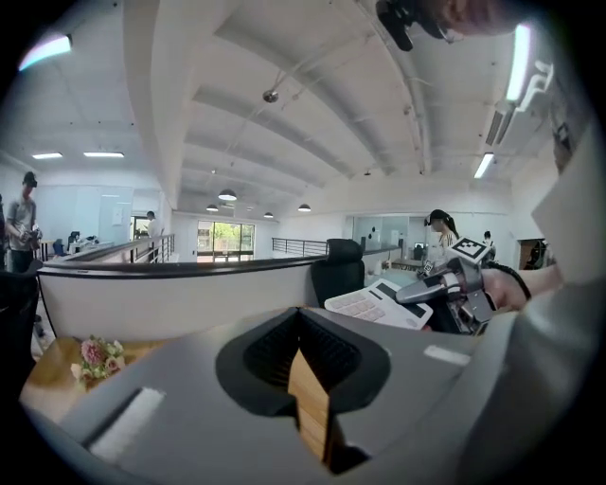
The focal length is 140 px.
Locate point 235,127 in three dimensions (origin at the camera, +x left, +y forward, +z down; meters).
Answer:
(1.620, 2.815, -2.883)

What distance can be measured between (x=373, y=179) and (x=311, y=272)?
5.64 meters

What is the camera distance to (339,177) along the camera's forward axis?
5731 mm

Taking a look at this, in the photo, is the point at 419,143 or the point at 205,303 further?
the point at 419,143

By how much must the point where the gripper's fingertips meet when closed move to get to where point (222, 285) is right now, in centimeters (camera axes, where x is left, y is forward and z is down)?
(33.0, 42.5, 12.4)

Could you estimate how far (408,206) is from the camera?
4297 mm

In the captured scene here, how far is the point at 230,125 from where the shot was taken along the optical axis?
8.938 feet

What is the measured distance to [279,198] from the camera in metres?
6.76

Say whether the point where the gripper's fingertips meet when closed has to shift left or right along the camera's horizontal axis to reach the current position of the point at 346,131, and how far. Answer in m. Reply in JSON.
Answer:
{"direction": "right", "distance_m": 1.020}

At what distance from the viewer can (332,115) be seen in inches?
87.46

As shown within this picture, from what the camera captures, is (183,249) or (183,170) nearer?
(183,170)

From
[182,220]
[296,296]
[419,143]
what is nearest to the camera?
[296,296]

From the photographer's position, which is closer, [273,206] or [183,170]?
[183,170]

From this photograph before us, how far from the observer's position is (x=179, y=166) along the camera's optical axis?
3.38m

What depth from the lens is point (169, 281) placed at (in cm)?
39.8

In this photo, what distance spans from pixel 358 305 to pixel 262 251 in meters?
6.51

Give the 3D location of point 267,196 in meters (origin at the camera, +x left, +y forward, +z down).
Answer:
(1.574, 6.585, -2.220)

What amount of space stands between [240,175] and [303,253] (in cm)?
419.6

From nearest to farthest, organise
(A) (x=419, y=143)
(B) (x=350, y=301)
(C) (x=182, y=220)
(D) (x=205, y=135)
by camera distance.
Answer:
(B) (x=350, y=301) → (A) (x=419, y=143) → (D) (x=205, y=135) → (C) (x=182, y=220)

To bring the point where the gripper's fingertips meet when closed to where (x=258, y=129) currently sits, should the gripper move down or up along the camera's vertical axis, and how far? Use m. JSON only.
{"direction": "up", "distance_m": 2.928}

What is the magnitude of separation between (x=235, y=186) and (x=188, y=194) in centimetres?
215.7

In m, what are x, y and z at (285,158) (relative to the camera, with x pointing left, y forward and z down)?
(0.513, 4.522, -2.917)

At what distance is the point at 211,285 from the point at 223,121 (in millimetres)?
3945

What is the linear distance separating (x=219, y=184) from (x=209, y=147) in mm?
2438

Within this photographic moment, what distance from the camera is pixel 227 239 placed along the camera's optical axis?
5833 millimetres

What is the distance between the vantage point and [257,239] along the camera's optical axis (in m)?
6.35

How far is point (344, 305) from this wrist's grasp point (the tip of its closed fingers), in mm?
132
